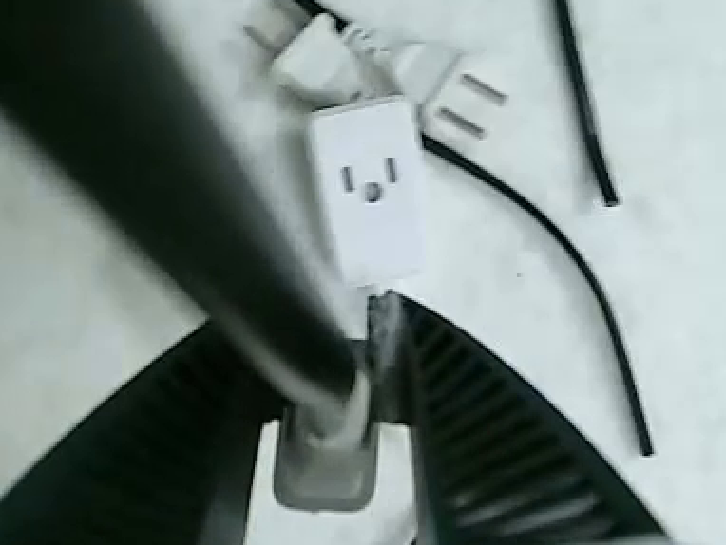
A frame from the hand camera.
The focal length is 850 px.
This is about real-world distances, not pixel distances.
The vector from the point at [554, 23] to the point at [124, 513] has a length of 224 mm.
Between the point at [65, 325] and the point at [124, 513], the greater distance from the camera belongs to the point at [65, 325].
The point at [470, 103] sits 254 mm from the camera.
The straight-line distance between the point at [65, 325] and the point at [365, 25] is 125 mm.
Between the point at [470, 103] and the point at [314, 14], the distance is 55 mm.
